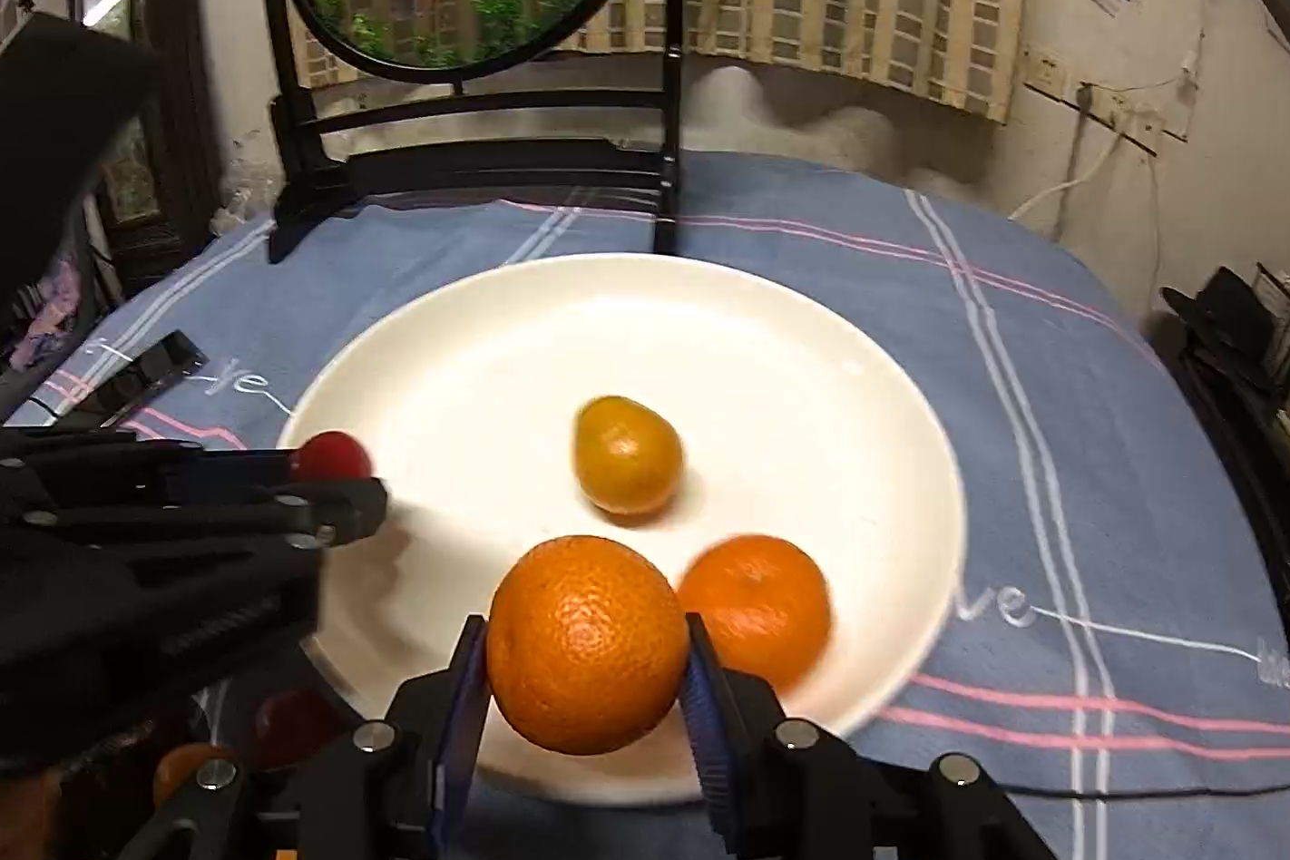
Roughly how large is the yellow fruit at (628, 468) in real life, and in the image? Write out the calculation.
Real size ≈ 3.9 cm
Endpoints: (628, 399), (628, 515)
Size in the image = 515 − 399 = 116 px
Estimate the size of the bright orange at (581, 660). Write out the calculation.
Real size ≈ 4.0 cm
Endpoints: (559, 751), (611, 540)
Size in the image = √((611 − 559)² + (751 − 540)²) = 217 px
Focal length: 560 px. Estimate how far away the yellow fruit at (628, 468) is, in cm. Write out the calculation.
Depth = focal length × real size ÷ size in the image = 560 × 3.9 ÷ 116 = 18.8 cm
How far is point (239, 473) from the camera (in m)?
0.143
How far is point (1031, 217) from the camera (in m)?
0.677
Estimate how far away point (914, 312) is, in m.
0.281
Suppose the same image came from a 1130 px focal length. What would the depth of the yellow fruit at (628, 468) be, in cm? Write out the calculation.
Depth = focal length × real size ÷ size in the image = 1130 × 3.9 ÷ 116 = 38.0 cm
